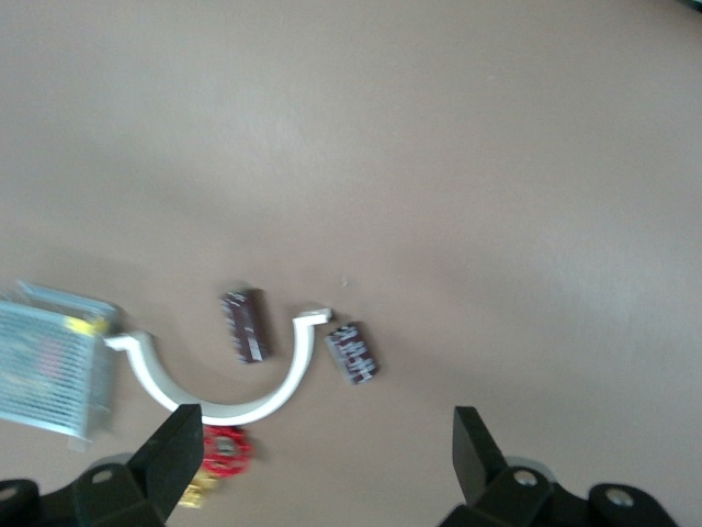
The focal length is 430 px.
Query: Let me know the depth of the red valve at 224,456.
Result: 37.0 cm or so.
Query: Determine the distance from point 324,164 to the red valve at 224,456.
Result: Just about 26.7 cm.
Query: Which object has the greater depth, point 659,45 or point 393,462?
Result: I'd go with point 393,462.
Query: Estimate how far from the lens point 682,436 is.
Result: That's 36.7 cm.
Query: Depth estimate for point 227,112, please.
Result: Point 227,112 sits about 35.6 cm away.
